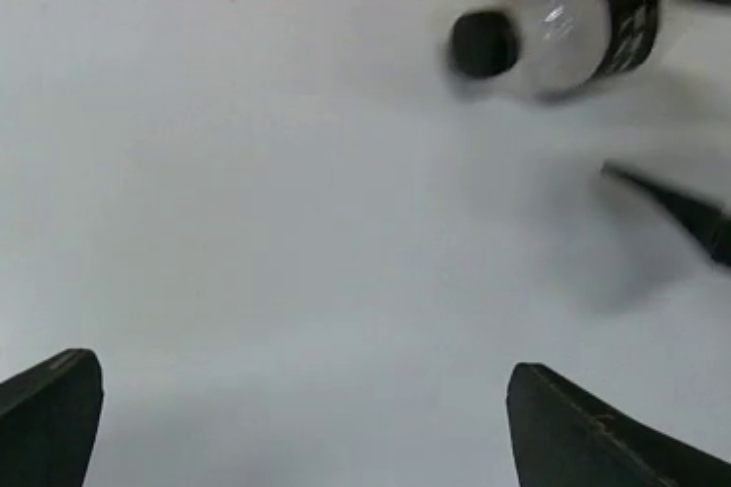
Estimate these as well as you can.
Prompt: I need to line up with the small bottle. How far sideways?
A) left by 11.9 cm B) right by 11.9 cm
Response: B

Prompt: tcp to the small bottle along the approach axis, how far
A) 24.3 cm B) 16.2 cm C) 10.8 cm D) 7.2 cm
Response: A

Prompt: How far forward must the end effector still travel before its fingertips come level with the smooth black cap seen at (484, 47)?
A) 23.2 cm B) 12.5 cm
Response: A

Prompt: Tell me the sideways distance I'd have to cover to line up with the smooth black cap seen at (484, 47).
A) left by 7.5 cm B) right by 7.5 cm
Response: B

